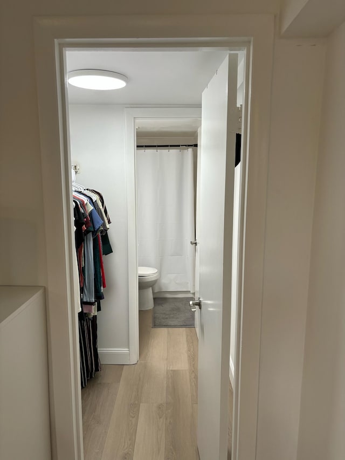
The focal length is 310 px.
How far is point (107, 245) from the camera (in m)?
2.453
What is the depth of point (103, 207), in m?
2.424
